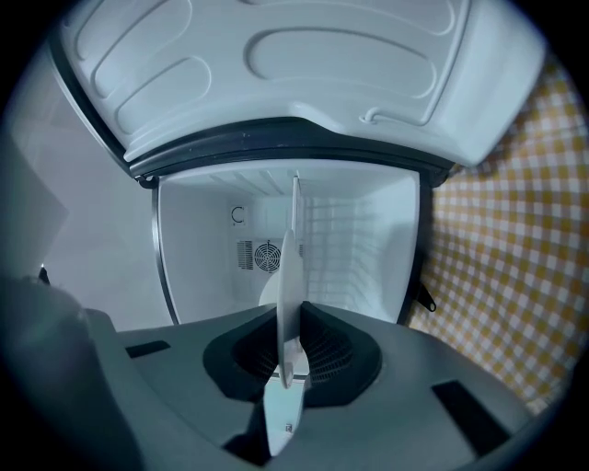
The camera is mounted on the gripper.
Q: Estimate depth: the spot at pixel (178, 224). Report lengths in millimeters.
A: 228 millimeters.
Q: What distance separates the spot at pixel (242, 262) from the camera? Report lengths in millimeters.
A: 406 millimeters.
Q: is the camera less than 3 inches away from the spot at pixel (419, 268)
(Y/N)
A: N.
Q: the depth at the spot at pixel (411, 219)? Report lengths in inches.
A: 6.4 inches.
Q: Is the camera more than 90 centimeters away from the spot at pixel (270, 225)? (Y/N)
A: N.
